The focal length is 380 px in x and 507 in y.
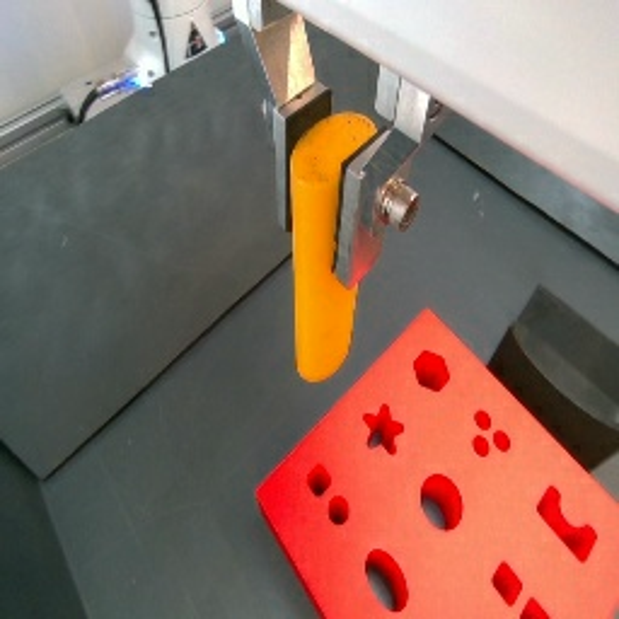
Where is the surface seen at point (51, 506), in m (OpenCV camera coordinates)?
(-0.247, 0.144, 0.370)

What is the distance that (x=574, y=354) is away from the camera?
410 mm

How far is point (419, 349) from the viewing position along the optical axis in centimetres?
38.7

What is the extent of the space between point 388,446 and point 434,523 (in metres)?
0.066

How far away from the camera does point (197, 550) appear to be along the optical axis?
0.351 meters

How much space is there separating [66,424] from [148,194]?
0.204 metres

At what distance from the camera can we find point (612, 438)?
33.5cm

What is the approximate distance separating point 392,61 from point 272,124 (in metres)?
0.063

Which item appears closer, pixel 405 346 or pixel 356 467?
pixel 356 467

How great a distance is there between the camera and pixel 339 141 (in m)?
0.133

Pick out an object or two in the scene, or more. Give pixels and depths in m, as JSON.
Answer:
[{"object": "red block", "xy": [460, 496], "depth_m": 0.321}]

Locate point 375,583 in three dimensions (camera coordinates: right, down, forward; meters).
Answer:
(0.064, 0.176, 0.324)

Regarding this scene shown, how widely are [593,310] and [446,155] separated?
0.884 feet

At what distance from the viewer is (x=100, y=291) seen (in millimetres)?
399

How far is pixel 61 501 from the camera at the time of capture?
14.65 inches

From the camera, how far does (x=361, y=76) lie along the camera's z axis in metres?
0.567

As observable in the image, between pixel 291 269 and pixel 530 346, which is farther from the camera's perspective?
pixel 291 269

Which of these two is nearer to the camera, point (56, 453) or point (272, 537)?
point (272, 537)
